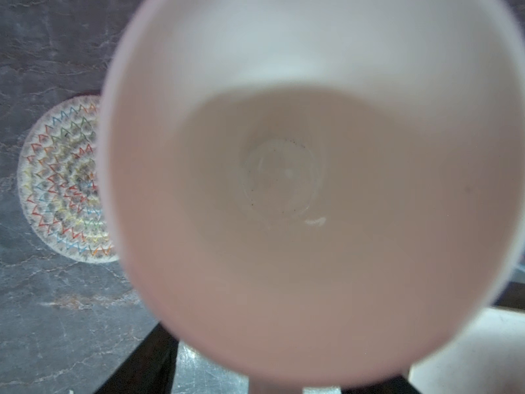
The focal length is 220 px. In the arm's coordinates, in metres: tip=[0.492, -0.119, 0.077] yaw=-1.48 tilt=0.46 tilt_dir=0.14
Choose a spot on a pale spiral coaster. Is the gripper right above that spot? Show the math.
Pale spiral coaster: pixel (57, 186)
Spot straight below the gripper: (257, 271)
Offset right in the image ≈ -0.138 m
Offset up in the image ≈ 0.057 m
Image right, in the arm's axes = (cos(yaw), sin(yaw)) = (cos(-1.48), sin(-1.48)) = (0.091, -0.996)
Image up, in the arm's axes = (-sin(yaw), cos(yaw)) = (0.996, 0.091)
Move = offset right × image right + offset up × image up = -0.138 × (0.091, -0.996) + 0.057 × (0.996, 0.091) = (0.044, 0.143) m
Target = tip + move = (0.492, -0.119) + (0.044, 0.143) = (0.536, 0.024) m
Length of the move = √(0.044² + 0.143²) = 0.150 m
Lined up (within 0.02 m)? 0.150 ≥ 0.02, so no
